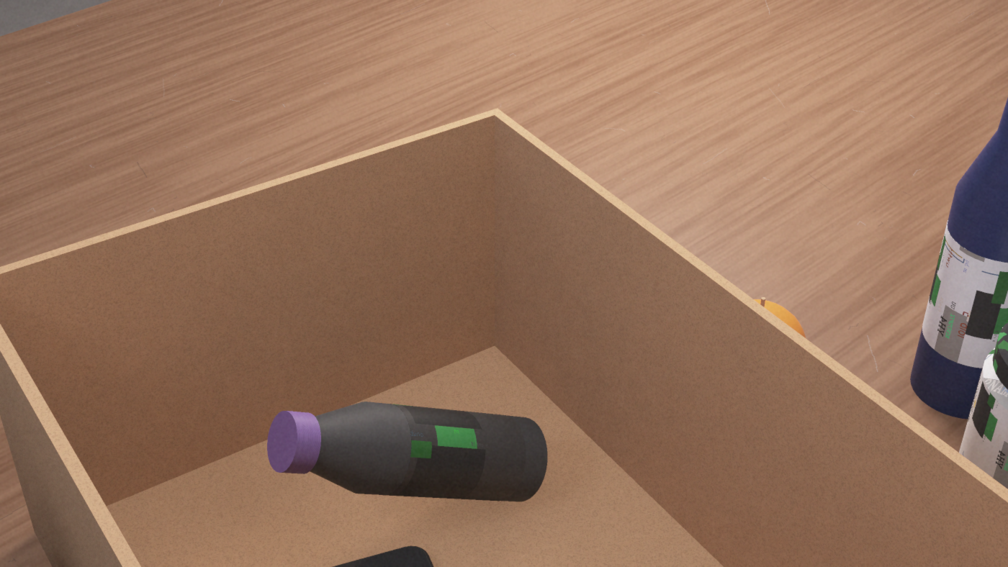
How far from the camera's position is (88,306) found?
667 millimetres

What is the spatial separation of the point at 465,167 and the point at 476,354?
139 millimetres

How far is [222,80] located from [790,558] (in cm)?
69.6

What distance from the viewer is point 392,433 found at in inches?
26.16

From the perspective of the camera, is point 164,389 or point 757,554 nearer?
point 757,554

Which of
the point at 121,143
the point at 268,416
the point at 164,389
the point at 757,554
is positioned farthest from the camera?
the point at 121,143

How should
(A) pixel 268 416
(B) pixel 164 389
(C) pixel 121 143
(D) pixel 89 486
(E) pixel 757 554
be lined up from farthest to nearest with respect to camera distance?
1. (C) pixel 121 143
2. (A) pixel 268 416
3. (B) pixel 164 389
4. (E) pixel 757 554
5. (D) pixel 89 486

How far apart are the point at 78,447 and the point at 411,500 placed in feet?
0.590

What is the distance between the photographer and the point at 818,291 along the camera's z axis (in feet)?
2.970

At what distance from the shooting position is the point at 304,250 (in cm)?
72.6

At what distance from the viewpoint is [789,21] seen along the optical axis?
1.242 meters

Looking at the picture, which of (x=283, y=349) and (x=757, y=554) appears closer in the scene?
(x=757, y=554)

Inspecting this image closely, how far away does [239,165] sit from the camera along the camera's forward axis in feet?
3.393

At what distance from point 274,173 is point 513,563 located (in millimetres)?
432

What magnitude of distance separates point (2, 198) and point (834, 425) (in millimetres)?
670

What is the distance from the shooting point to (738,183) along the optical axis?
3.330 ft

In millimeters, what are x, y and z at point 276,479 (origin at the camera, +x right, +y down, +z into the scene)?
(-128, 111, 756)

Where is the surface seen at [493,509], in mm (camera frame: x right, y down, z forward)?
(-6, 125, 738)

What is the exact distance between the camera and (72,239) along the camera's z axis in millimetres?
953

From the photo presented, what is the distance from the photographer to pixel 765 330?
0.607m

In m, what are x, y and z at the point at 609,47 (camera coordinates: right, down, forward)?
(0.094, -0.211, 1.198)

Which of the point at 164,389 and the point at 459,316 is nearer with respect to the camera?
the point at 164,389

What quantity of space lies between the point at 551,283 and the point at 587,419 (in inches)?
3.32
